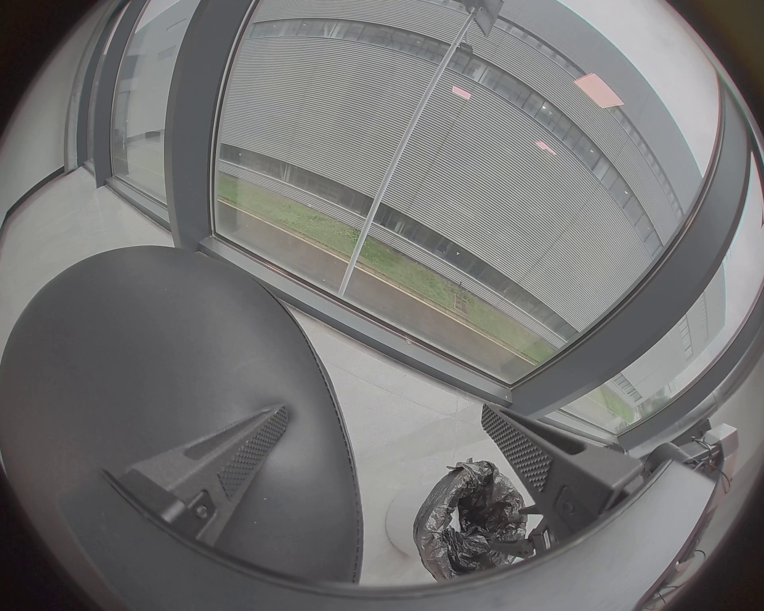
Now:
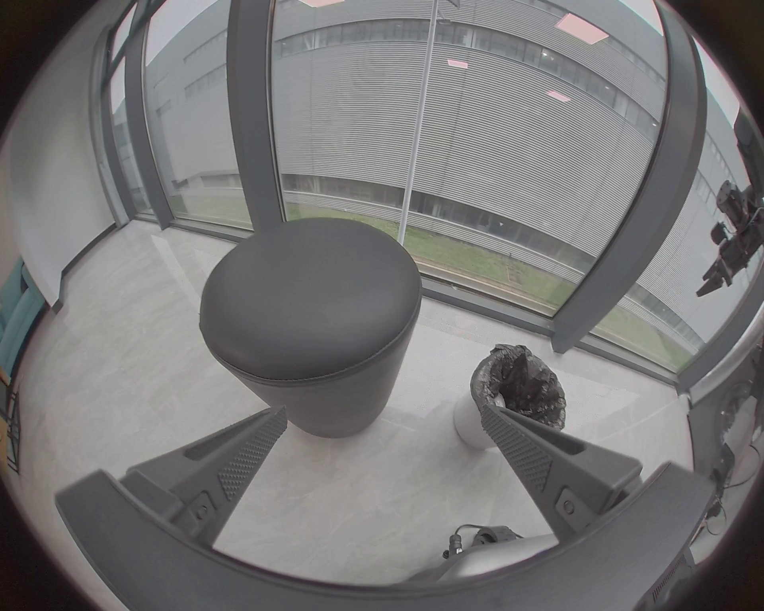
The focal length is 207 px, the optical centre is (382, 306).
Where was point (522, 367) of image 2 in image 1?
[486, 486]
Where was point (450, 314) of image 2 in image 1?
[397, 376]
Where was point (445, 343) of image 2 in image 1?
[387, 418]
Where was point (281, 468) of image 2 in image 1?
out of view
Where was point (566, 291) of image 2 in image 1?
[534, 363]
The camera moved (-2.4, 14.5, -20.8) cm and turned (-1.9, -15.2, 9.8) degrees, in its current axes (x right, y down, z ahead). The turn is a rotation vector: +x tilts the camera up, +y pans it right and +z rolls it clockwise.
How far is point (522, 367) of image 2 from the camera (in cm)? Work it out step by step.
In image 1: (486, 486)
Lens distortion: too large to triangulate
Depth by eye ≈ 43.8 cm
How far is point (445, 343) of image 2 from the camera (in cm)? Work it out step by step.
In image 1: (387, 418)
Lens distortion: too large to triangulate
Depth by eye ≈ 72.5 cm
